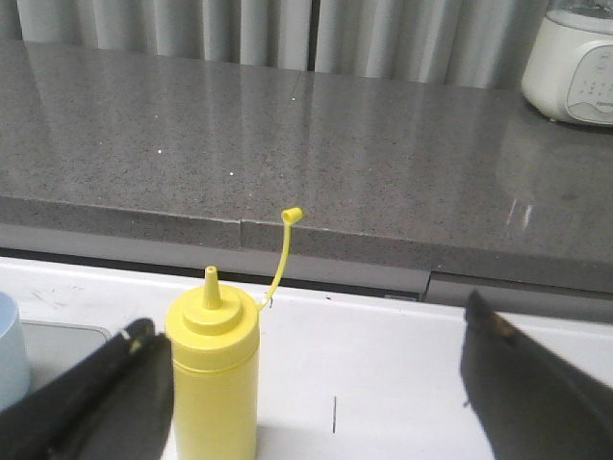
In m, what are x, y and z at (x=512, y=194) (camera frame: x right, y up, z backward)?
(0.271, 0.046, -0.628)

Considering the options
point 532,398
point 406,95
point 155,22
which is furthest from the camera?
point 155,22

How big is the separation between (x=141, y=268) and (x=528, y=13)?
2.970 feet

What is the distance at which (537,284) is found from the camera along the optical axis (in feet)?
1.786

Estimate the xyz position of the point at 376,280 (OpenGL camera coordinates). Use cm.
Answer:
(8.5, -6.1, -57.2)

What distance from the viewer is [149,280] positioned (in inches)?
22.63

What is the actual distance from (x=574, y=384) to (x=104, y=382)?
0.079 meters

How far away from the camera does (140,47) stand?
1.098 m

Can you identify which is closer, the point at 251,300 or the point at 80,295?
the point at 251,300

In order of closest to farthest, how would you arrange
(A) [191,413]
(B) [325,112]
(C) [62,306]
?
(A) [191,413] < (C) [62,306] < (B) [325,112]

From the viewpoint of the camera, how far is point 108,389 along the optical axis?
8.5 cm

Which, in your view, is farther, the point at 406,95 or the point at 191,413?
the point at 406,95

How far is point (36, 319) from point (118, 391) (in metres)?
0.495

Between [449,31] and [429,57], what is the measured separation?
0.212 feet

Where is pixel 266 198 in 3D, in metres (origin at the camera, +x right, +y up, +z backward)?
(-0.049, 0.038, -0.572)

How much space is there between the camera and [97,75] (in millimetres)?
911

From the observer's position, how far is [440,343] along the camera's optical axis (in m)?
0.525

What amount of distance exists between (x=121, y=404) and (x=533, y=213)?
1.953 feet

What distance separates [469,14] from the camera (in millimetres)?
1000

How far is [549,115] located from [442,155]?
0.993 ft

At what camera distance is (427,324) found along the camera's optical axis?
54.8cm

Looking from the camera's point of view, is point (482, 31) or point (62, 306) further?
point (482, 31)

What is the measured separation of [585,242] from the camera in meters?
0.543
